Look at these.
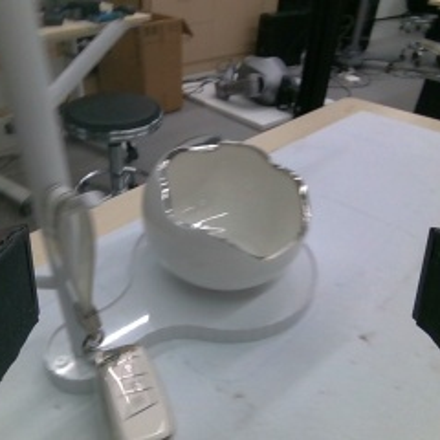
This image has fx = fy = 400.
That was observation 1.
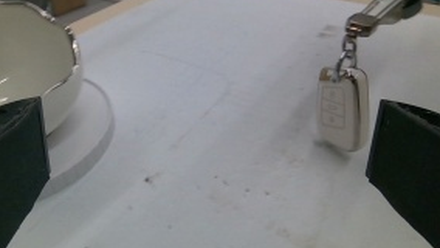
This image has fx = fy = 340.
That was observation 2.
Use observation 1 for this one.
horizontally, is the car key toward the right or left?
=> Left
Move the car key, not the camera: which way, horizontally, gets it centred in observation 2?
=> Left
